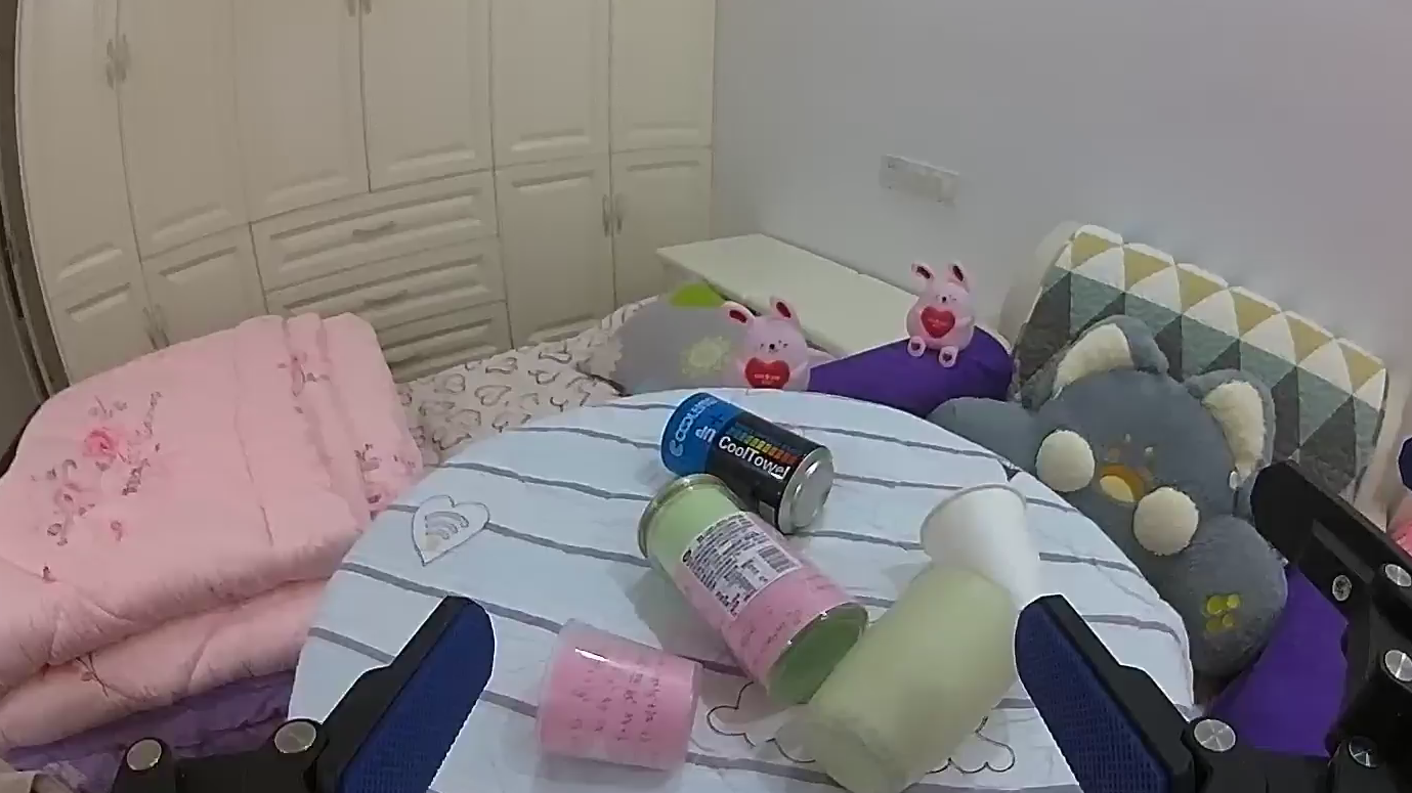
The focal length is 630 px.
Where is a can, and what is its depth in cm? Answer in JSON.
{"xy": [777, 612], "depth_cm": 29.0}
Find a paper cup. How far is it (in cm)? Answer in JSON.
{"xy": [618, 700], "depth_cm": 25.0}
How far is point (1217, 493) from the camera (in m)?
0.681
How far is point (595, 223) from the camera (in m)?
1.993
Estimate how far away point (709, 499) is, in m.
0.357
